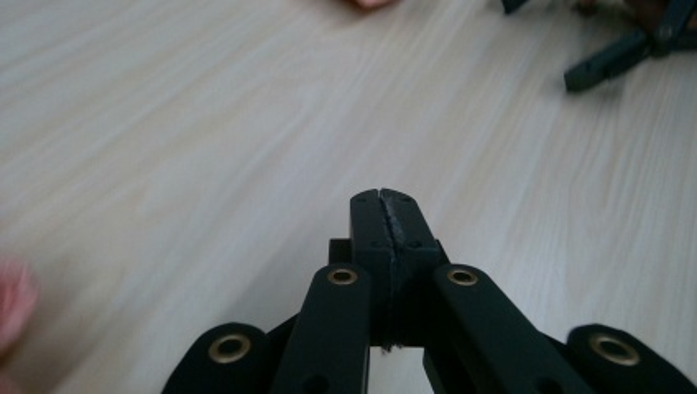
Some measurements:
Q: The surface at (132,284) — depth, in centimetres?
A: 14
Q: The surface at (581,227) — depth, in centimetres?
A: 18
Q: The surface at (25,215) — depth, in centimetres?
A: 15
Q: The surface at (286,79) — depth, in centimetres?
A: 21
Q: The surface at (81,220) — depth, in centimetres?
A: 15
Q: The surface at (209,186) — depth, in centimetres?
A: 17
